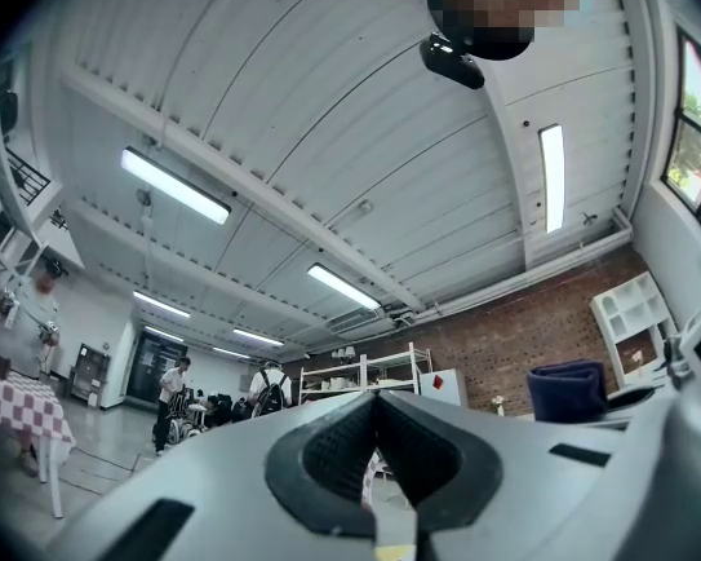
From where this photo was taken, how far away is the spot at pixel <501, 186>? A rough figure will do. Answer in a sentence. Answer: The z-distance from the camera to the spot at pixel <501, 186> is 155 cm.
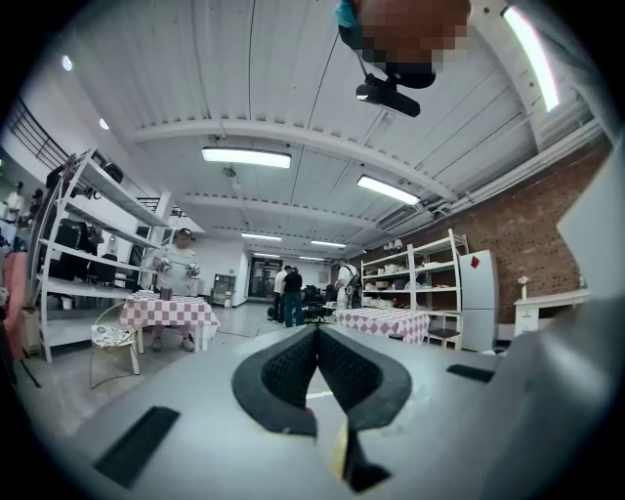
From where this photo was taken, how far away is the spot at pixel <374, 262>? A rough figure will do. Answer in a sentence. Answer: The z-distance from the camera to the spot at pixel <374, 262> is 398 cm.
